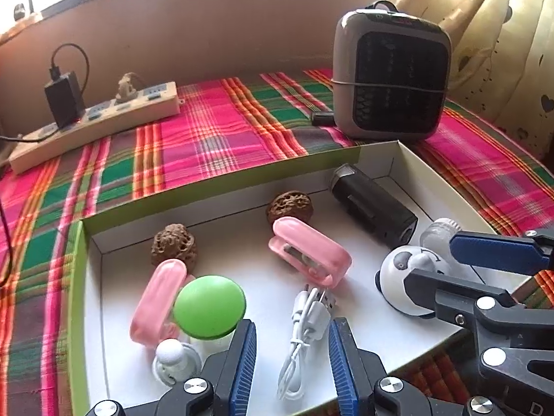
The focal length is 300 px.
**Question:** If my eyes are on the green disc and I'm where the camera is, should I glance left or right to spot the pink clip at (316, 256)?
**Answer:** right

**Question:** Would a person facing the camera need to reach to their left to get the walnut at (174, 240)?
**Answer:** no

**Question:** Making a two-panel strip of the pink clip and the walnut arranged as they are in the photo, which panel goes on the left, the walnut or the pink clip?
**Answer:** the walnut

